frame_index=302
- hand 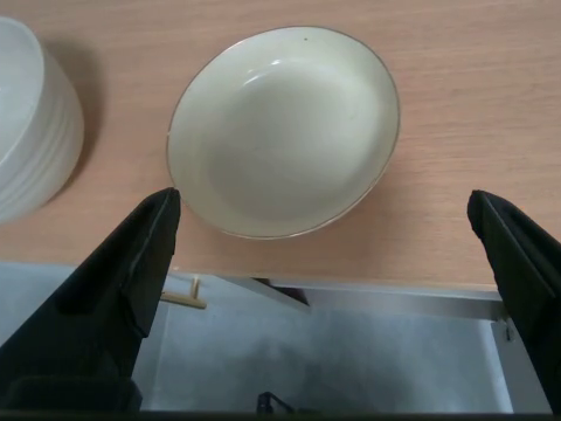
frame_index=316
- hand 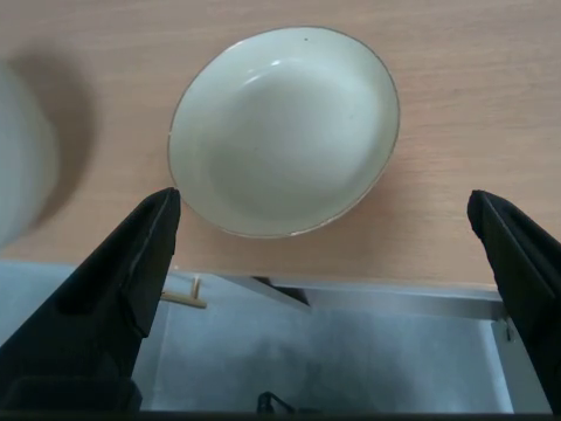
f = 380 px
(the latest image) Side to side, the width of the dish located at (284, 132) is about 142 mm.
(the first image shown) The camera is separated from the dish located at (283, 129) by 253 mm.
